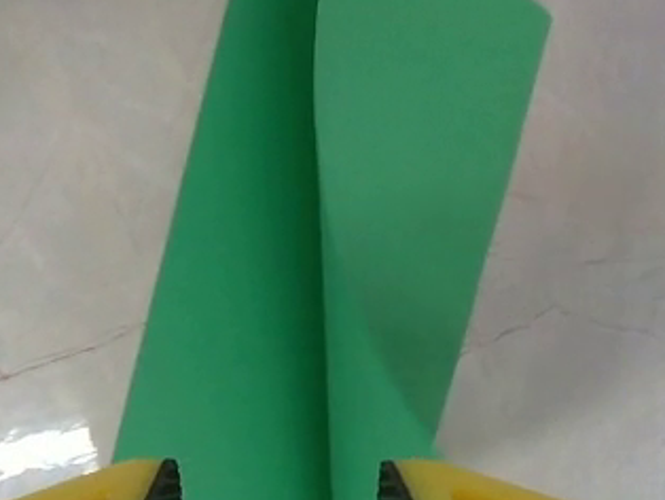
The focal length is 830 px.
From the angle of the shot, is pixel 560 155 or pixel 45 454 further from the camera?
pixel 560 155

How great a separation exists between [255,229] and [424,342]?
0.224 ft

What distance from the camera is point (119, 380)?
16.9 cm

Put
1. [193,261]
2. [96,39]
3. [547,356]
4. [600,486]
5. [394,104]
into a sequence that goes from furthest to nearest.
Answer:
1. [600,486]
2. [547,356]
3. [394,104]
4. [193,261]
5. [96,39]

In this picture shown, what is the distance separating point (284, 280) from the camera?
190 mm

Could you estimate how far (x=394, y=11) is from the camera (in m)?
0.190

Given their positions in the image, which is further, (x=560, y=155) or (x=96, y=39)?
(x=560, y=155)

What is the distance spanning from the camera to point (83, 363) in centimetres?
16.3

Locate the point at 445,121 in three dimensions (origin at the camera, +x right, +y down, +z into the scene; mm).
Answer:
(28, -32, 210)

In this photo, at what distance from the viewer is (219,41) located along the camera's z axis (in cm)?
16.2

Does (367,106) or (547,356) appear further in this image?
(547,356)

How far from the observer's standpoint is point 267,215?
0.597 feet

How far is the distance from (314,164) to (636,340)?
0.166 m

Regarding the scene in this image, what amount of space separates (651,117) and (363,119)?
124mm

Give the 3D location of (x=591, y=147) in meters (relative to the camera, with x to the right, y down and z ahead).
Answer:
(0.077, -0.031, 0.254)

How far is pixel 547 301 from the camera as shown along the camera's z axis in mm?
260

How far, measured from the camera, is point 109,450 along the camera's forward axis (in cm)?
17.2

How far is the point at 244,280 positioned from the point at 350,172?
36 mm

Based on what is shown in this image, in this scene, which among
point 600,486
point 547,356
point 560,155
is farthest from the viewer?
point 600,486

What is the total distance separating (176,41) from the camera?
15.6cm

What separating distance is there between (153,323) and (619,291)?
0.575 feet

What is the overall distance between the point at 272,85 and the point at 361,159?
0.032m

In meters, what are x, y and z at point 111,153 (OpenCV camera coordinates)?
(-0.042, -0.018, 0.154)
